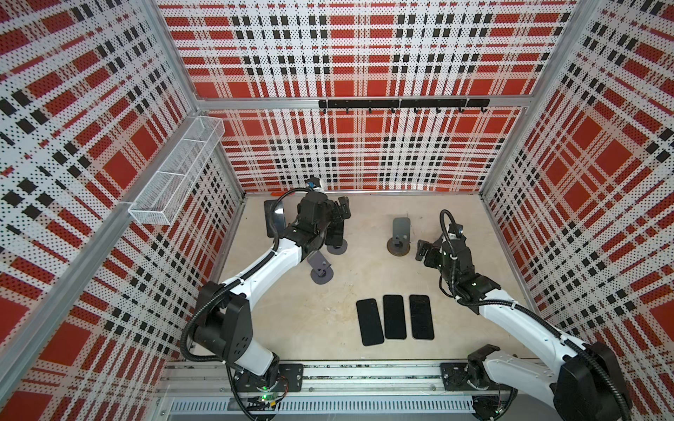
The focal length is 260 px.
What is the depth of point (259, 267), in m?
0.511
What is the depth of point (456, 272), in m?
0.623
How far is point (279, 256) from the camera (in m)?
0.552
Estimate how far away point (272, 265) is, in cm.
52.7
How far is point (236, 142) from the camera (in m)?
1.054
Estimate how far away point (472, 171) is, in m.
1.190
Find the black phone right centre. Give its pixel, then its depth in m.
(394, 306), 0.877 m
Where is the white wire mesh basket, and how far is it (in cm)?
(204, 134), 91.2 cm
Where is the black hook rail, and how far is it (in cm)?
(369, 104), 89.7 cm
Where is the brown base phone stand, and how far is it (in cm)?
(399, 245), 103.0 cm
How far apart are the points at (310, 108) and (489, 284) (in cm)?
81.7
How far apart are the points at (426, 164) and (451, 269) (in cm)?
65.7
